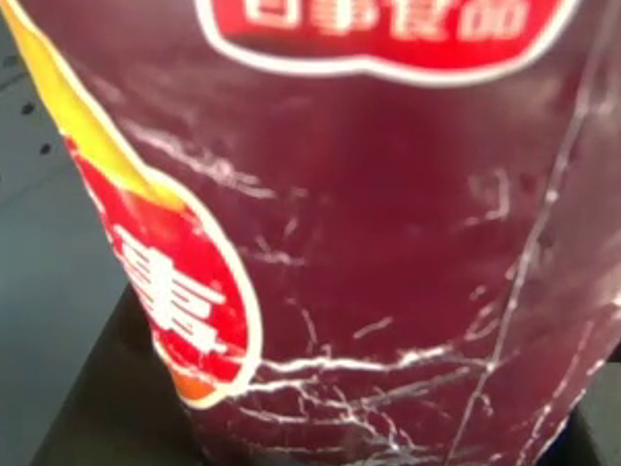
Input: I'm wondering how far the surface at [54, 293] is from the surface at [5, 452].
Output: They're about 6 cm apart.
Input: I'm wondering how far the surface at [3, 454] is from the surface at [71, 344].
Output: They're about 4 cm apart.
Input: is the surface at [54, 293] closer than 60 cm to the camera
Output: Yes.
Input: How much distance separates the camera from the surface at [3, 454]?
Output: 23 cm or so.
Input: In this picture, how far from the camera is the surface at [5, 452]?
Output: Roughly 23 cm.
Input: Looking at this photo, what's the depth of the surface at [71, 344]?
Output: Looks like 25 cm.
